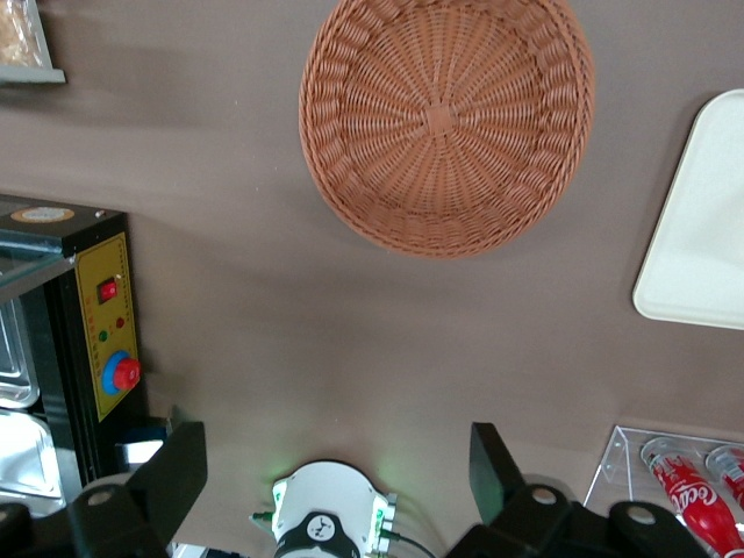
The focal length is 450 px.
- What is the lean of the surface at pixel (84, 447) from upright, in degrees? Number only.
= 56
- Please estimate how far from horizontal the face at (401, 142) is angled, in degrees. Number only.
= 1
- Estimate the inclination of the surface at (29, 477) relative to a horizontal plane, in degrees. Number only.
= 2
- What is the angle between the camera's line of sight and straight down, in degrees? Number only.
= 23
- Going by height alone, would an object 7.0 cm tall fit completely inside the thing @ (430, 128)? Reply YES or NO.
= NO
